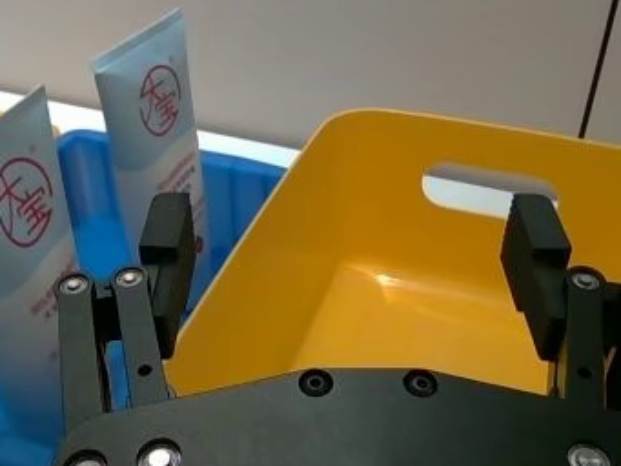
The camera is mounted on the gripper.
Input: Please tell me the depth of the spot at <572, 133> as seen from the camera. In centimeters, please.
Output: 50.6 centimetres
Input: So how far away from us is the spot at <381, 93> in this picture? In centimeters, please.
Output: 54.3 centimetres
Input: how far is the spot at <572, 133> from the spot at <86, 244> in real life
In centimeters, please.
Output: 35.7 centimetres
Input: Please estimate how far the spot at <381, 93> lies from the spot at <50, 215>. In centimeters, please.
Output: 29.4 centimetres
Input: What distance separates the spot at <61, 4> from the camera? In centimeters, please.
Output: 61.7 centimetres
